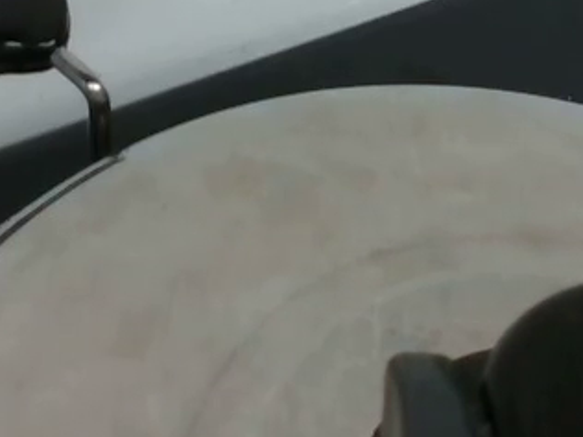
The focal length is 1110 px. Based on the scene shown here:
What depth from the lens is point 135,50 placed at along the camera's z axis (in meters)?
0.465

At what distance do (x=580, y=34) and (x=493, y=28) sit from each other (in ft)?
0.139

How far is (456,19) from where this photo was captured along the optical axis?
1.842ft

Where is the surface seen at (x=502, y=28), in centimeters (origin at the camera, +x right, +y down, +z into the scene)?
(10.4, -9.5, 56.1)

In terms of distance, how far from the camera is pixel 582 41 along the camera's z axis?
0.560 metres

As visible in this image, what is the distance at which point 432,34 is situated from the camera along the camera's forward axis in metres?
0.552

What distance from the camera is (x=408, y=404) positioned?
0.101 m

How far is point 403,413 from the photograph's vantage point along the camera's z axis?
0.100 meters

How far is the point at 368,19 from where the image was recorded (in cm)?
54.5

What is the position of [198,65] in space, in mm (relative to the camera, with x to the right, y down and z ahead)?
(-42, -69, 496)

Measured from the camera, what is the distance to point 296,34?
52.1 centimetres

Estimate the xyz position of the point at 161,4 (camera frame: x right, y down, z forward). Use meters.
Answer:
(-0.053, -0.088, 0.453)

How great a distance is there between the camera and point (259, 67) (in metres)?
0.516
